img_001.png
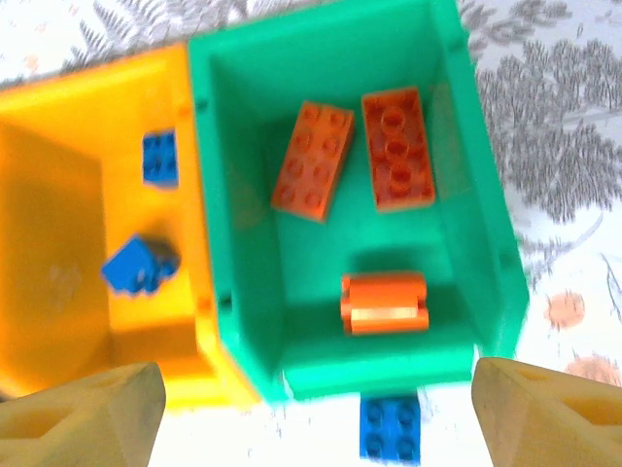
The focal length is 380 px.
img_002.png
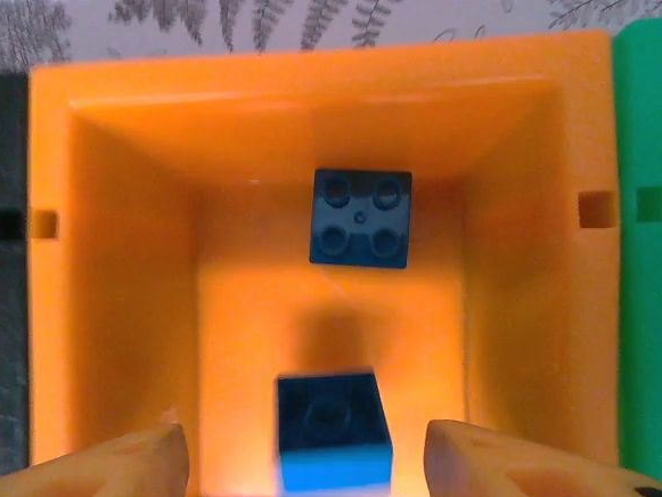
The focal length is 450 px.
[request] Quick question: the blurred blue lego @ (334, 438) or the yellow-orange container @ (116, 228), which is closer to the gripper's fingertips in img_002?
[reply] the blurred blue lego
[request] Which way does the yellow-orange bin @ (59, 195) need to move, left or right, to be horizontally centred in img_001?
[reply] right
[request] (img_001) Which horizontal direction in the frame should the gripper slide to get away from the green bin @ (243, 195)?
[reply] right
